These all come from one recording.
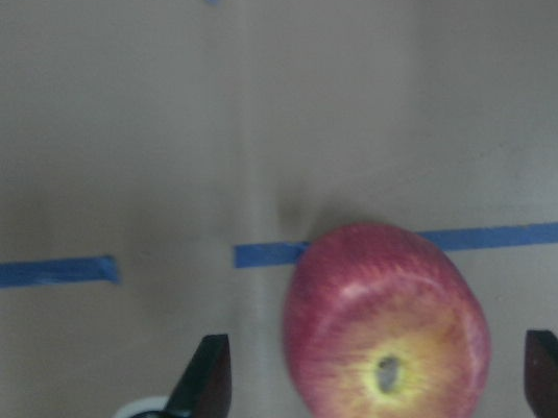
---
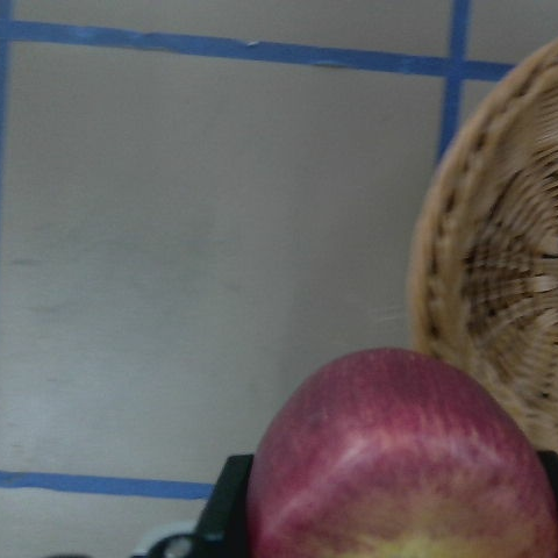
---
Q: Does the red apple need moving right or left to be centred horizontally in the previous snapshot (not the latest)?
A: left
